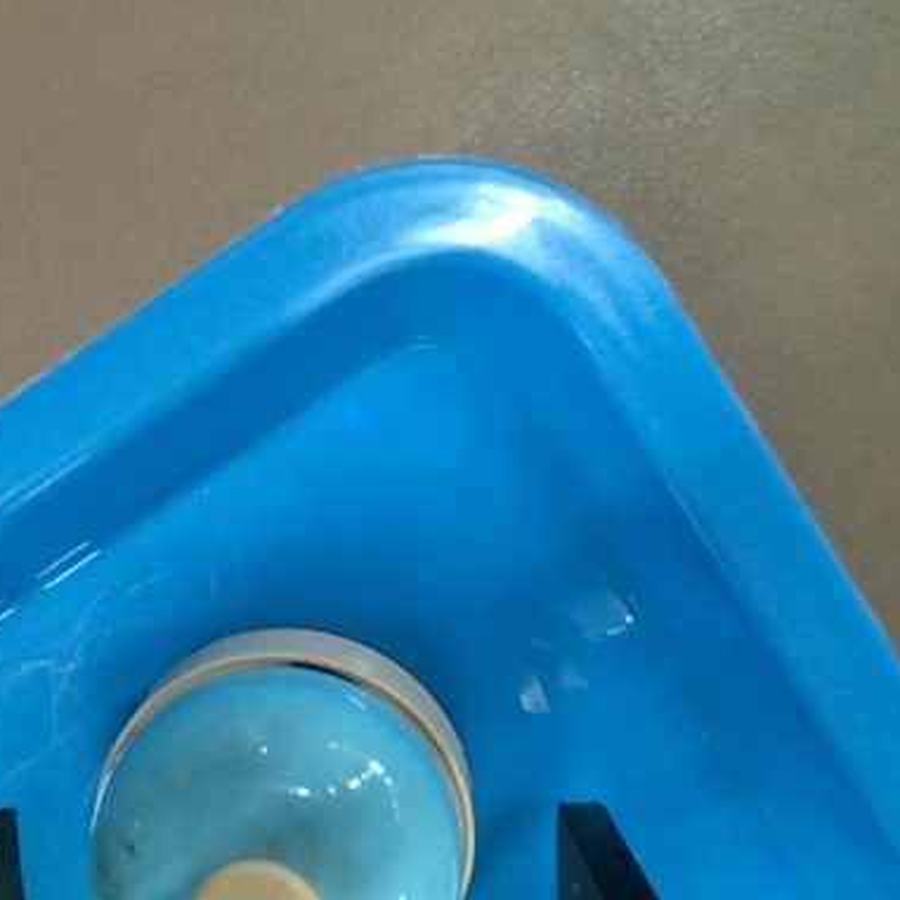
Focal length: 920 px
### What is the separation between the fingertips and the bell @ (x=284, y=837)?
about 3.8 cm

